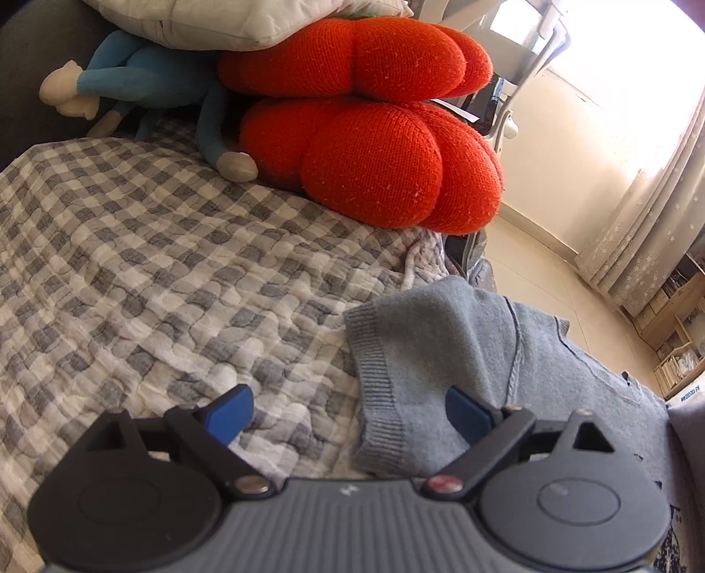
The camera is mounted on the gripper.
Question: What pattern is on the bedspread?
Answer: It has a checked pattern in grey and off-white tones.

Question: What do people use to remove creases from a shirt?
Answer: An iron or a steamer

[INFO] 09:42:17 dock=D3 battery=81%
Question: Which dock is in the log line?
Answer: D3

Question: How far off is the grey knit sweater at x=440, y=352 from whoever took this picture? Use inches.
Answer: 8 inches.

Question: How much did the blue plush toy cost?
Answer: I can't tell its price from the photo.

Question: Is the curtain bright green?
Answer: No, the curtain is a greyish beige.

